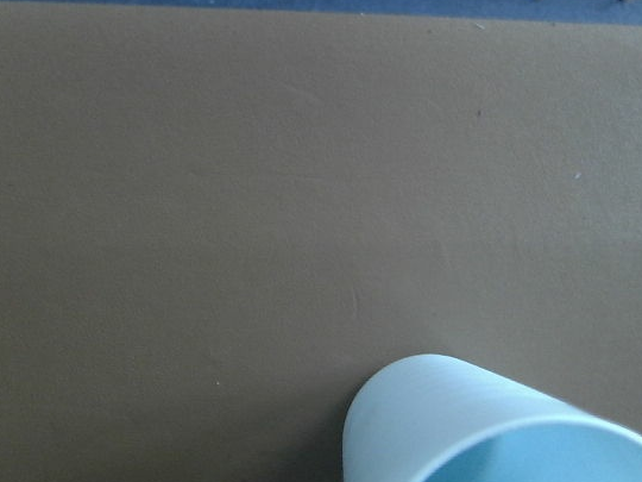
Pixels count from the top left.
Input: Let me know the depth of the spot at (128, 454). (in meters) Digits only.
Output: 0.183
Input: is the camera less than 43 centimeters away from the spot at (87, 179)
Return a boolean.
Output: True
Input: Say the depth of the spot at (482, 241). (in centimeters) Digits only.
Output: 19.2
